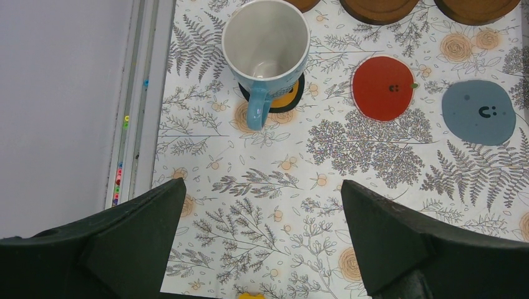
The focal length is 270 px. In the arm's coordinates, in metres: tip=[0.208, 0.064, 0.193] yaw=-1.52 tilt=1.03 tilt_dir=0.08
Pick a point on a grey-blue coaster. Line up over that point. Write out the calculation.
Grey-blue coaster: at (478, 111)
Spot straight below the gripper: (271, 190)
Offset right in the image ≈ 0.258 m
Offset up in the image ≈ 0.098 m
Image right, in the arm's axes = (cos(yaw), sin(yaw)) = (cos(-1.52), sin(-1.52)) = (0.051, -0.999)
Image up, in the arm's axes = (-sin(yaw), cos(yaw)) = (0.999, 0.051)
Move = offset right * image right + offset up * image up = 0.258 * (0.051, -0.999) + 0.098 * (0.999, 0.051) = (0.111, -0.253) m
Target = tip + move = (0.208, 0.064) + (0.111, -0.253) = (0.319, -0.189) m
Length of the move = sqrt(0.111^2 + (-0.253)^2) = 0.276 m
Already lined up (within 0.02 m)? 0.276 >= 0.02, so no
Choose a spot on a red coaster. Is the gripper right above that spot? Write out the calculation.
Red coaster: at (384, 85)
Spot straight below the gripper: (271, 190)
Offset right in the image ≈ 0.144 m
Offset up in the image ≈ 0.134 m
Image right, in the arm's axes = (cos(yaw), sin(yaw)) = (cos(-1.52), sin(-1.52)) = (0.051, -0.999)
Image up, in the arm's axes = (-sin(yaw), cos(yaw)) = (0.999, 0.051)
Move = offset right * image right + offset up * image up = 0.144 * (0.051, -0.999) + 0.134 * (0.999, 0.051) = (0.141, -0.137) m
Target = tip + move = (0.208, 0.064) + (0.141, -0.137) = (0.349, -0.073) m
Length of the move = sqrt(0.141^2 + (-0.137)^2) = 0.197 m
Lined up (within 0.02 m)? 0.197 >= 0.02, so no
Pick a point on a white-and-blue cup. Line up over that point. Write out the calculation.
White-and-blue cup: at (265, 32)
Spot straight below the gripper: (271, 190)
Offset right in the image ≈ -0.005 m
Offset up in the image ≈ 0.173 m
Image right, in the arm's axes = (cos(yaw), sin(yaw)) = (cos(-1.52), sin(-1.52)) = (0.051, -0.999)
Image up, in the arm's axes = (-sin(yaw), cos(yaw)) = (0.999, 0.051)
Move = offset right * image right + offset up * image up = -0.005 * (0.051, -0.999) + 0.173 * (0.999, 0.051) = (0.173, 0.014) m
Target = tip + move = (0.208, 0.064) + (0.173, 0.014) = (0.381, 0.078) m
Length of the move = sqrt(0.173^2 + 0.014^2) = 0.174 m
Already lined up (within 0.02 m)? 0.174 >= 0.02, so no
